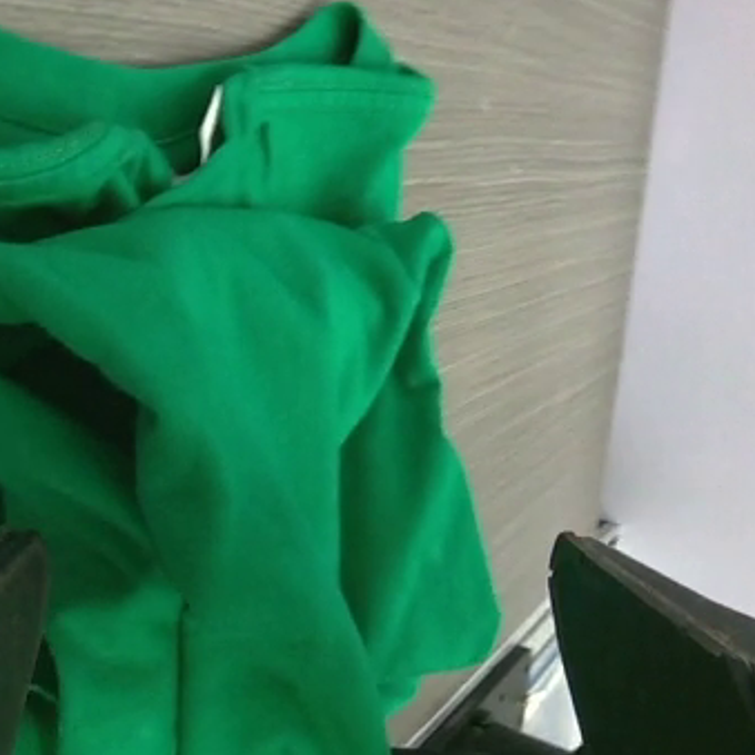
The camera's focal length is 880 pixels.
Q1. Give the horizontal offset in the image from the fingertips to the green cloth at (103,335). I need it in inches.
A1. For the green cloth at (103,335): 1.3 inches to the left.

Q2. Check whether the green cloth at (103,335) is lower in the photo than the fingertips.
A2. No.

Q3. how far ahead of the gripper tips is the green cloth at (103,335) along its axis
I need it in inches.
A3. About 1.1 inches.

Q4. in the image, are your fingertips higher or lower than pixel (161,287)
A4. The fingertips are lower in the image.

